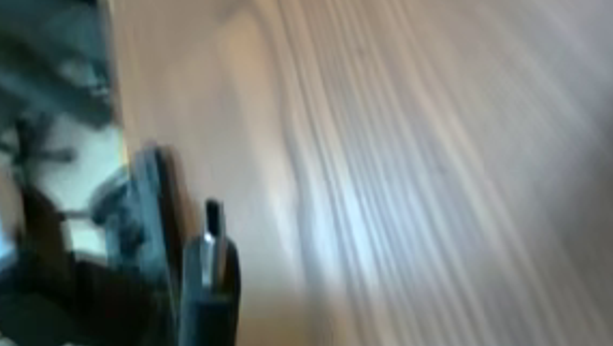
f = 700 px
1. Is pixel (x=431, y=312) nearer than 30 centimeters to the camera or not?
nope
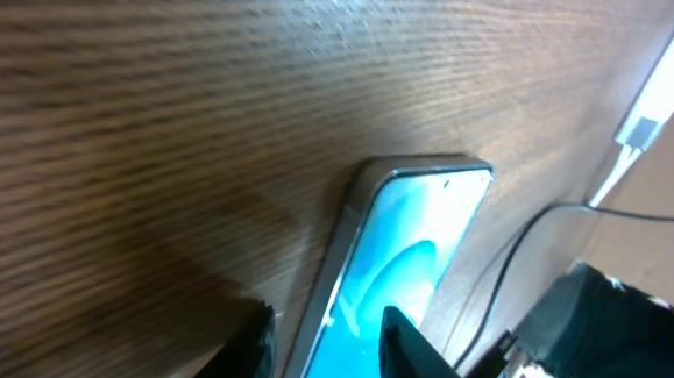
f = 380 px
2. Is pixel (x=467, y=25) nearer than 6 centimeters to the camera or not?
nope
